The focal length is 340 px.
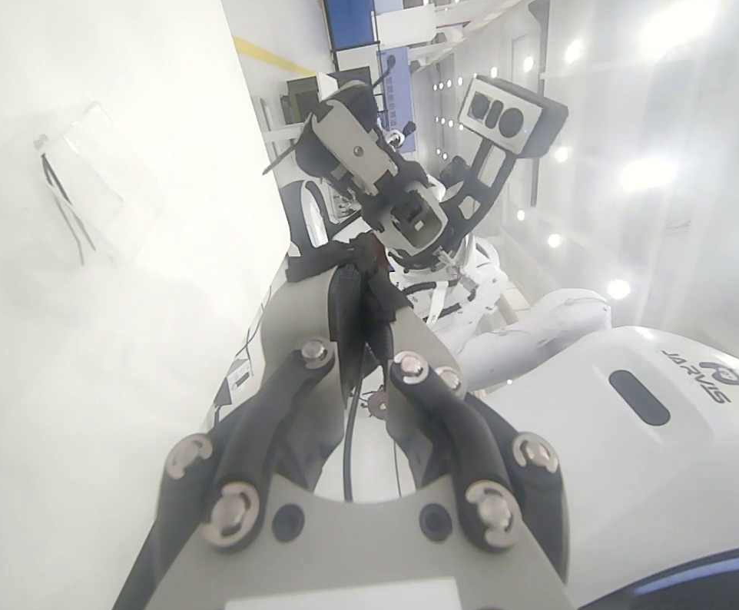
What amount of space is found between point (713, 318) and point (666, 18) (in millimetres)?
3162

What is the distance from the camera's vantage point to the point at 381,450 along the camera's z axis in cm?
42.2

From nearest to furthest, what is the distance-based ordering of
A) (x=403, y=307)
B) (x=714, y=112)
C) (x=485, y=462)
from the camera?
(x=485, y=462) < (x=403, y=307) < (x=714, y=112)

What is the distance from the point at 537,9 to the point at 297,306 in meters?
6.68

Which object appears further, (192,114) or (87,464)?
(192,114)

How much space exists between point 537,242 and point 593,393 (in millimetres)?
5668

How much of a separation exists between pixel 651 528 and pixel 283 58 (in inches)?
153.30

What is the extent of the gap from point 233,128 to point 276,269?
0.882ft

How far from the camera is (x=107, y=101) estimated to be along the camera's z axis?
31.6cm

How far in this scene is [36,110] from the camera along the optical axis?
25.0 cm

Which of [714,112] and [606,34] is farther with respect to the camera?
[606,34]

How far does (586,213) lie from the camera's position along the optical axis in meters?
4.55

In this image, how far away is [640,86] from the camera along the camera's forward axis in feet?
12.07

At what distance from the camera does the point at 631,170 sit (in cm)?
394.6

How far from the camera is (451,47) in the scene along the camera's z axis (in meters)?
5.67

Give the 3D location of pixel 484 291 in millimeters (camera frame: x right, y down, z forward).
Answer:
(114, -15, 337)

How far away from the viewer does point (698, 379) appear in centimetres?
33.7

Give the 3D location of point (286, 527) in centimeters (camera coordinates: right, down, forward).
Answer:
(-1.5, 3.9, 6.4)

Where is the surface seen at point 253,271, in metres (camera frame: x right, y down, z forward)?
(-0.201, -0.061, 0.592)

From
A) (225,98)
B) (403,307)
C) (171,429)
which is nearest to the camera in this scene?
(403,307)

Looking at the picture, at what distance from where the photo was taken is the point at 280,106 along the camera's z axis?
9.547 ft

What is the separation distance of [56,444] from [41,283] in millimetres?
113
